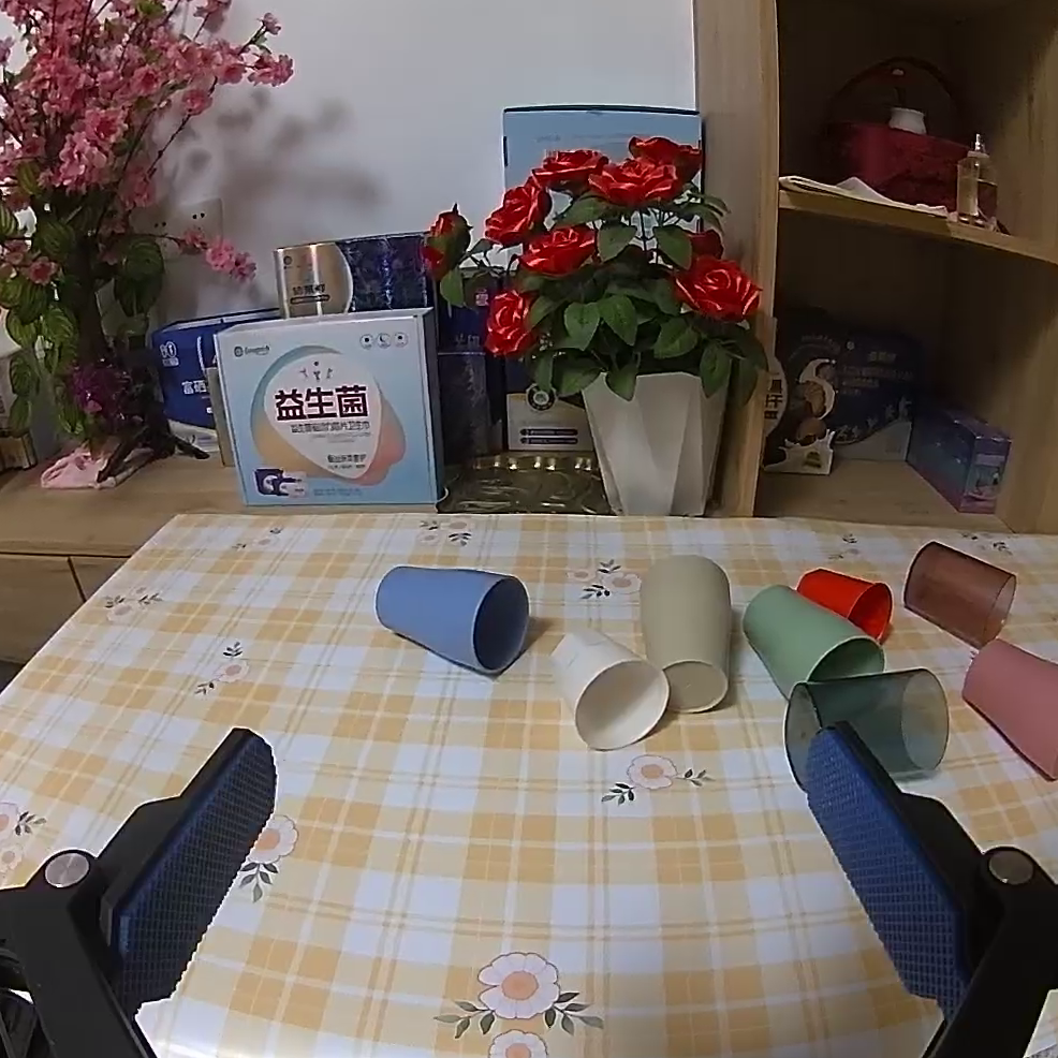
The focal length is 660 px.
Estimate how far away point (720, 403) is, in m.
0.691
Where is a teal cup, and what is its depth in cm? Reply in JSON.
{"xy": [901, 716], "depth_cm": 34.2}
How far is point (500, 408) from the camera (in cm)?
94.1
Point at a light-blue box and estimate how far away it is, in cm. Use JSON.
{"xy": [328, 400], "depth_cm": 76.2}
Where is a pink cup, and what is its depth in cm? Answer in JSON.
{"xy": [1044, 706], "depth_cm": 33.9}
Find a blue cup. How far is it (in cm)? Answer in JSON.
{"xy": [466, 614], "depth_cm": 45.1}
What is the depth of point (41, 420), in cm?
102.4
